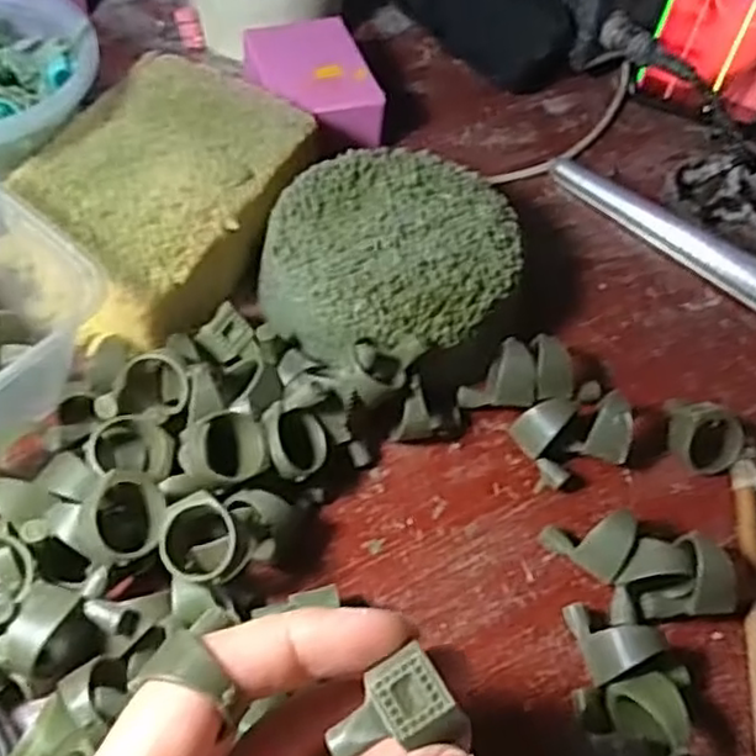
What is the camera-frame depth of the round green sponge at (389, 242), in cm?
33.7
